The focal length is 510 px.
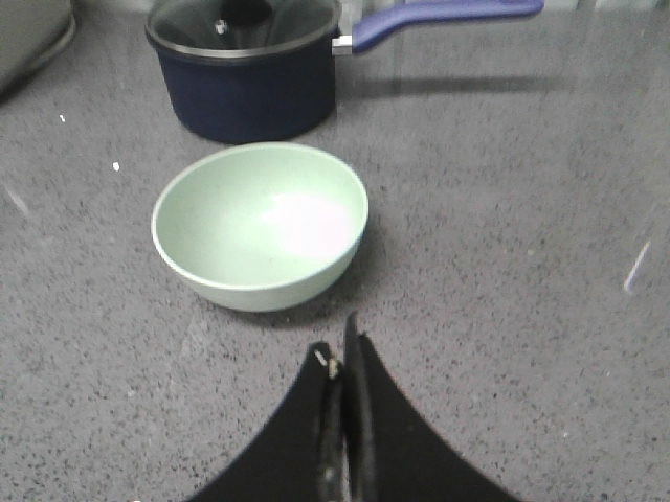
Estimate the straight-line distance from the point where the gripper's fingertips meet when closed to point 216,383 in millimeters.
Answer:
204

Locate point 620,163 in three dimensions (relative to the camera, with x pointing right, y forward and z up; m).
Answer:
(0.237, 0.427, 0.062)

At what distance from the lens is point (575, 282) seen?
34.3 centimetres

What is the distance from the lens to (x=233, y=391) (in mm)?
297

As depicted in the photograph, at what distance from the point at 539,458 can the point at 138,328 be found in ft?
0.800

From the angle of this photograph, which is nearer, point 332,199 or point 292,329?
point 292,329

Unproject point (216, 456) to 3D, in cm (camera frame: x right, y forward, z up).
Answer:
(-6.0, 27.2, -11.4)

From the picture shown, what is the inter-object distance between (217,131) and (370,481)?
1.384 ft

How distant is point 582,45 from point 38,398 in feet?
1.989

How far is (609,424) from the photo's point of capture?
0.277 m

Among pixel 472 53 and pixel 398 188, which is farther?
pixel 472 53

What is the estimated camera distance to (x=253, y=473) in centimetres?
6.7

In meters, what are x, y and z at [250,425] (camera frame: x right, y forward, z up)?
(-0.044, 0.282, -0.102)

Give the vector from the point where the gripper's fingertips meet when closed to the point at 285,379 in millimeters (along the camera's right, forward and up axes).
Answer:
(-30, 184, -50)

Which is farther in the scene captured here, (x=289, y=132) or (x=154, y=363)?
(x=289, y=132)

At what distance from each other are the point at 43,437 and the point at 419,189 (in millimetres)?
301

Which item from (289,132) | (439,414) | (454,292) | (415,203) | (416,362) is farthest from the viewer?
(289,132)

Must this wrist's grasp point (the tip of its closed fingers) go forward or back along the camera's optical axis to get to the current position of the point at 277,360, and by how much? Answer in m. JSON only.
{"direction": "forward", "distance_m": 0.193}

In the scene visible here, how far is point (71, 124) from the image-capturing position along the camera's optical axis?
1.613 ft

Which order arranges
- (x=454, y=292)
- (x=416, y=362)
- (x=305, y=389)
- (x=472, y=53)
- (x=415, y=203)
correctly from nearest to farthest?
(x=305, y=389)
(x=416, y=362)
(x=454, y=292)
(x=415, y=203)
(x=472, y=53)

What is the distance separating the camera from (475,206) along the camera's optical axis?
0.397 m

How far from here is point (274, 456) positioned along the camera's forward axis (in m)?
0.071

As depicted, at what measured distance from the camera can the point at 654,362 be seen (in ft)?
0.987

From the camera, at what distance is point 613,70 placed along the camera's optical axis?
0.534 m

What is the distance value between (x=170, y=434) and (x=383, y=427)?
23.7cm

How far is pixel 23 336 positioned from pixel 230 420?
0.150 m

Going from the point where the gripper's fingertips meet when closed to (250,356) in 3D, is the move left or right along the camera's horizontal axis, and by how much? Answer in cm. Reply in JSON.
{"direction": "left", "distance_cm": 5.2}
